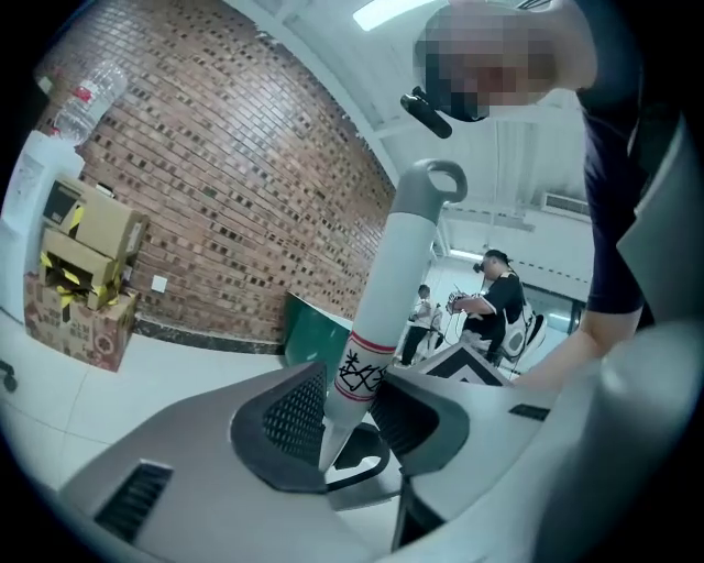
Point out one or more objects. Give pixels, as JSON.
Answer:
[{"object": "looped white handle", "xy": [402, 254]}]

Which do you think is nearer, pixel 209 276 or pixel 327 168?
pixel 209 276

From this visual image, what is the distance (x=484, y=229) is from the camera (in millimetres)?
2584

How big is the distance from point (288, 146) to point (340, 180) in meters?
0.616

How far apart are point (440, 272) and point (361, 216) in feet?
10.651

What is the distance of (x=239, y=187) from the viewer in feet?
3.094

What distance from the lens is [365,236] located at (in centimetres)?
205.5

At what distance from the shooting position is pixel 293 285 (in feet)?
4.881

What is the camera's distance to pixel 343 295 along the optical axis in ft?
6.647

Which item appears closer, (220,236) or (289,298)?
(220,236)

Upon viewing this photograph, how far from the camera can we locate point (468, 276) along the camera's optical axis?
144.80 inches

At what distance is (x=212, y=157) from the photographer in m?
0.748

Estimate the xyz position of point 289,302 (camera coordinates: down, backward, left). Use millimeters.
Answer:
(196, -1303, 458)

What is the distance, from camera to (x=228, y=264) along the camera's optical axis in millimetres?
1040

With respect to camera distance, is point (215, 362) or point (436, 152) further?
point (436, 152)

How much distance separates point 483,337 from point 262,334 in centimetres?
176.0

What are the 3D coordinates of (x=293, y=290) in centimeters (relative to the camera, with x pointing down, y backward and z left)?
(11.1, -150.2, 49.4)

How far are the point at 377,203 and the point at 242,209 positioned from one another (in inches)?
64.70
